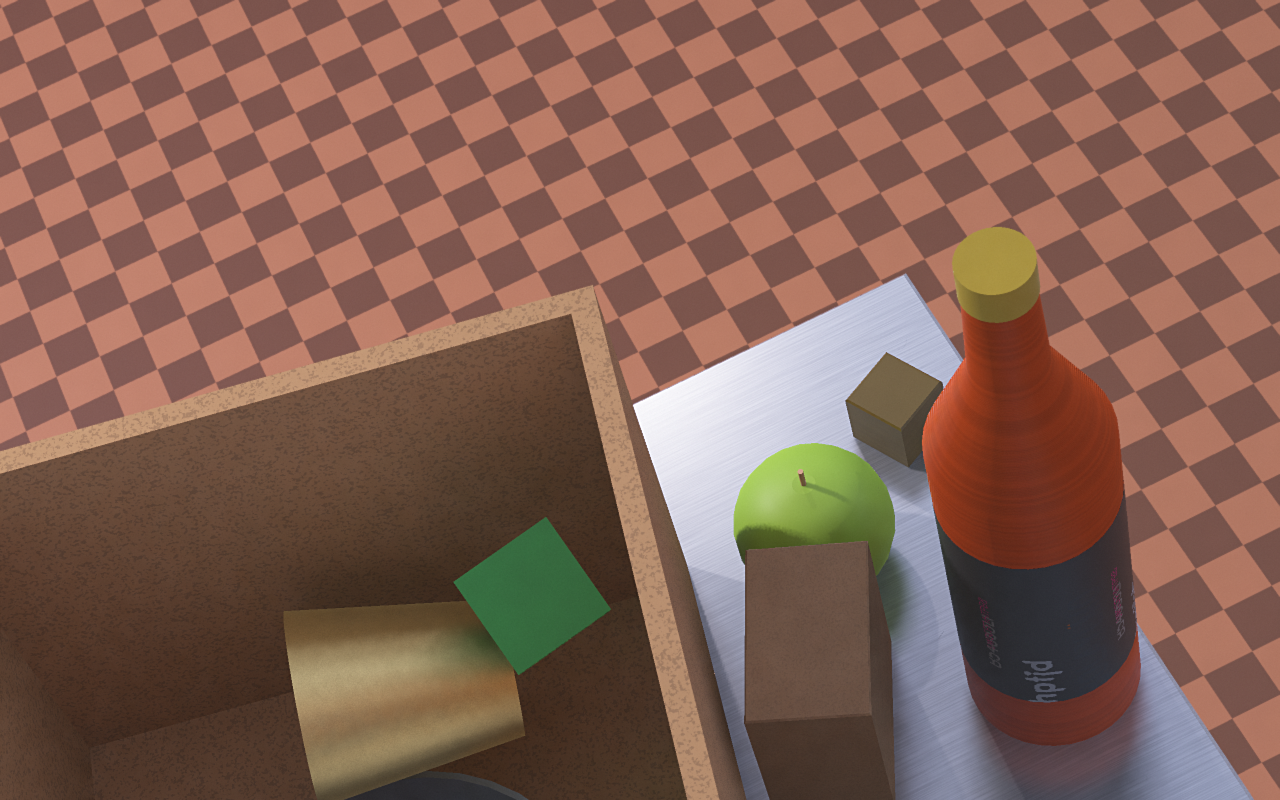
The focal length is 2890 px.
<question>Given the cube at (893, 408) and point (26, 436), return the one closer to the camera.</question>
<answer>the cube at (893, 408)</answer>
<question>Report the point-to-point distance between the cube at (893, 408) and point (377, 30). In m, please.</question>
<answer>1.47m</answer>
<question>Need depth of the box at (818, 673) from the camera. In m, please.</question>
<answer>1.19m</answer>
